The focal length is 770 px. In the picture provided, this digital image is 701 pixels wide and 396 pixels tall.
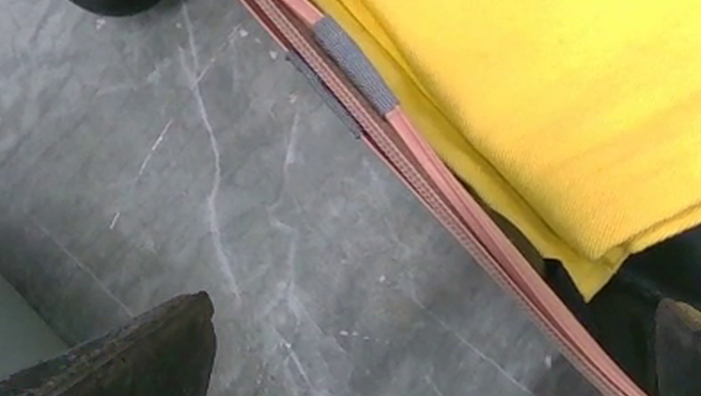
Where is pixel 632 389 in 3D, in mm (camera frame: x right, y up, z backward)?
(74, -51, -193)

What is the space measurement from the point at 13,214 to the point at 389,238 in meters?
0.15

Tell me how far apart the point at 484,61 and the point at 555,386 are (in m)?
0.13

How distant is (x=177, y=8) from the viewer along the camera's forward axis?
34.3 cm

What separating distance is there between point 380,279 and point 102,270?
0.373 feet

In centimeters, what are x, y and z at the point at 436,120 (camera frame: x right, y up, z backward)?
(3.1, 2.7, -26.9)

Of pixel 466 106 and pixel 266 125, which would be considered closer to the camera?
pixel 466 106

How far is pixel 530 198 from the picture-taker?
0.828 feet

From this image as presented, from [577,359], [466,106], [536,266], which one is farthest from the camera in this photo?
[466,106]

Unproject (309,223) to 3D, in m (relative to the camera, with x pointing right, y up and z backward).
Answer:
(-0.016, -0.011, -0.323)

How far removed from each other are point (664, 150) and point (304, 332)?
15.8cm

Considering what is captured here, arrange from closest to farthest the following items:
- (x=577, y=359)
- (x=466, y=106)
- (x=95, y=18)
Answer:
(x=577, y=359) < (x=466, y=106) < (x=95, y=18)

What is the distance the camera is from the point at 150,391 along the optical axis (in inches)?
4.90

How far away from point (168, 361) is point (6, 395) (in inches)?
1.35

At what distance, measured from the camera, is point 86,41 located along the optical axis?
1.133ft

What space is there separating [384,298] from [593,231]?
10.3 centimetres

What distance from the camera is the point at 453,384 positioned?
0.31 metres

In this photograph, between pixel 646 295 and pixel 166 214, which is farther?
pixel 166 214

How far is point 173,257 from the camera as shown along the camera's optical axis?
0.33m

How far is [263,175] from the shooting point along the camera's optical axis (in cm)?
32.8

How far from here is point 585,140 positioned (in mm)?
251

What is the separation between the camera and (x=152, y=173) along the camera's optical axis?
0.33 m

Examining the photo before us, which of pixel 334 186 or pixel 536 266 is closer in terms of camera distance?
pixel 536 266
